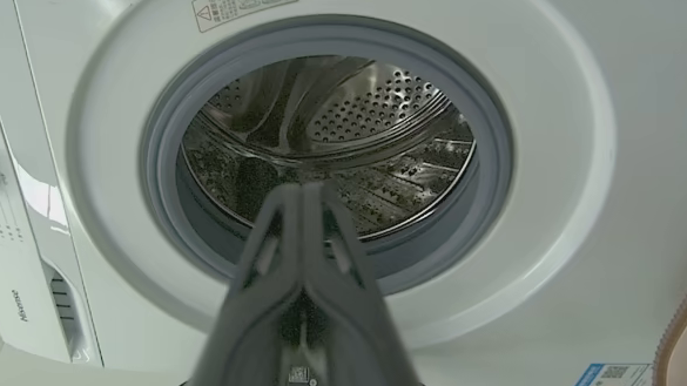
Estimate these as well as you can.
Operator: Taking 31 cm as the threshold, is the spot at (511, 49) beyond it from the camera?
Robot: Yes
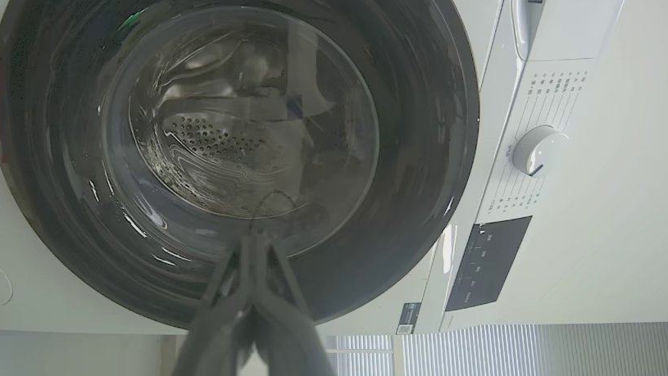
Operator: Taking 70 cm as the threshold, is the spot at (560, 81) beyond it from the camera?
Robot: No
